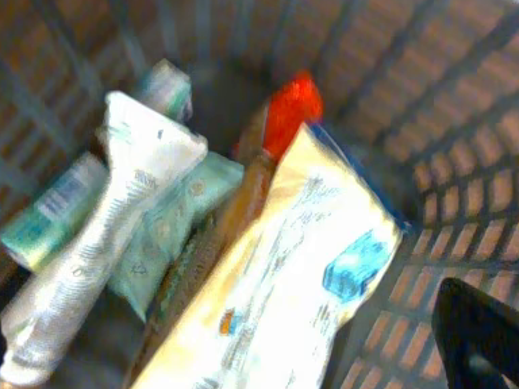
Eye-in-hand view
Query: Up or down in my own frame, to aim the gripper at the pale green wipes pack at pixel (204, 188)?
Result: Down.
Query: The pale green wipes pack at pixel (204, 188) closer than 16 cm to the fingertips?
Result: No.
